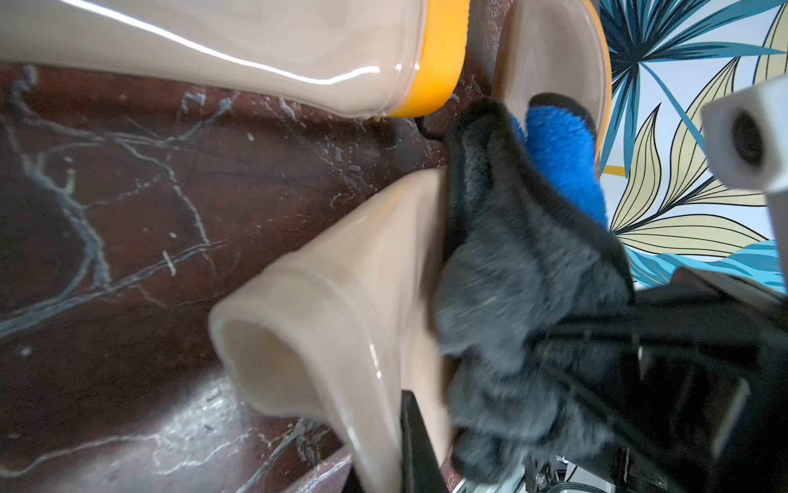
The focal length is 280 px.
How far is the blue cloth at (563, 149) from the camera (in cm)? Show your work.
Actual size ≈ 6.0 cm
Edges: (539, 106), (606, 226)
Size in pixels = √((606 - 539)² + (226 - 106)²) = 137 px
Depth = focal length × actual size / size in pixels = 280 × 6.0 / 137 = 12.3 cm
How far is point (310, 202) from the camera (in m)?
0.142
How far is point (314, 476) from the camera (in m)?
0.149
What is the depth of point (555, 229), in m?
0.105
